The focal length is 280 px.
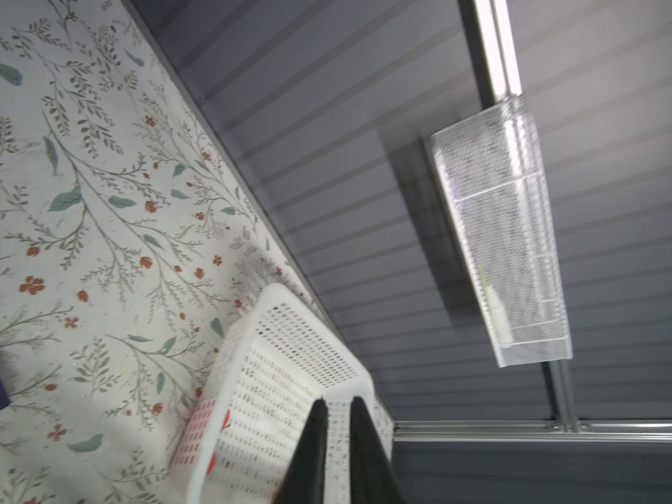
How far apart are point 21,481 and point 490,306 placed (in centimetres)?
56.2

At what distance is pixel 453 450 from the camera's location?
2.645 feet

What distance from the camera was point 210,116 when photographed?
0.535 m

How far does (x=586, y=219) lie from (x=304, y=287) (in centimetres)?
52.8

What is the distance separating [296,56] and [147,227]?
0.326 m

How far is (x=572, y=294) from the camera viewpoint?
52.1 centimetres

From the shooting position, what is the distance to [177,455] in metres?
0.323

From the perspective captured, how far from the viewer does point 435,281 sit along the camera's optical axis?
59.7 cm

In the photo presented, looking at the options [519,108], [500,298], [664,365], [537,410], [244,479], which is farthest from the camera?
[537,410]

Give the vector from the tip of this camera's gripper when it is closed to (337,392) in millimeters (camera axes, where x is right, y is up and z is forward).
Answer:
(3, -222, 493)

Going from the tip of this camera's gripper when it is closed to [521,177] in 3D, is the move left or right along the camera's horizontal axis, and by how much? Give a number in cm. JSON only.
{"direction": "right", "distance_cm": 22.8}

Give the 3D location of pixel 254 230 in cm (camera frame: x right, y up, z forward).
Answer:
(-15.8, 3.8, 54.7)

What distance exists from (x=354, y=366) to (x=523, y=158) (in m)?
0.423

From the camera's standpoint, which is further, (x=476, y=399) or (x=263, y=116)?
(x=476, y=399)

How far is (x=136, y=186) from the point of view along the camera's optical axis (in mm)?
374

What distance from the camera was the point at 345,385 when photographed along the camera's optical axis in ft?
1.900

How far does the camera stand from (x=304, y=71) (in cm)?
45.3

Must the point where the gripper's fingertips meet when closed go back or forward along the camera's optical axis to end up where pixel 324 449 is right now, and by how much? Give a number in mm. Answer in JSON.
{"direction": "back", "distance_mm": 21}

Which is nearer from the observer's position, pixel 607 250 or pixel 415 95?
pixel 415 95

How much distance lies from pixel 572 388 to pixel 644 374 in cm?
12.6

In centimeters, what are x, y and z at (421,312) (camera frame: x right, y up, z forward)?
(19.6, -13.0, 65.2)

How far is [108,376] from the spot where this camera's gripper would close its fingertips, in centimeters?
32.4

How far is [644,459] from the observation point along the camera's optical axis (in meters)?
0.611

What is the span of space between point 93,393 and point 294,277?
0.376 meters

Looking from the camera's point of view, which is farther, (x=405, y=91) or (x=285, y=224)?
(x=285, y=224)

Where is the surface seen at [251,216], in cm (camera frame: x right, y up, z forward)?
(-16.5, 6.5, 55.1)

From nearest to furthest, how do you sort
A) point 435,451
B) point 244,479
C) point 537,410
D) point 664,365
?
point 244,479 < point 664,365 < point 537,410 < point 435,451
